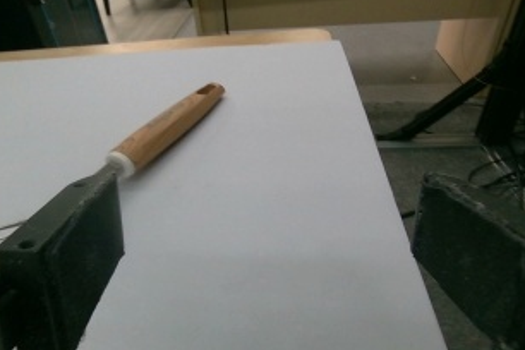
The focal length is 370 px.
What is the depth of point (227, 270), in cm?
17.2
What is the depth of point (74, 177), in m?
0.24
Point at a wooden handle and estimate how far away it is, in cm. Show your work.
Position in the image: (167, 126)
Edge pixels: (158, 115), (177, 139)
Size in the image = sqrt((177 - 158)^2 + (139 - 115)^2) = 31 px
True size ≈ 2.1 cm
Depth = focal length * true size / size in the image = 370 * 2.1 / 31 = 25.1 cm
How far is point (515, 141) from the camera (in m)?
1.27
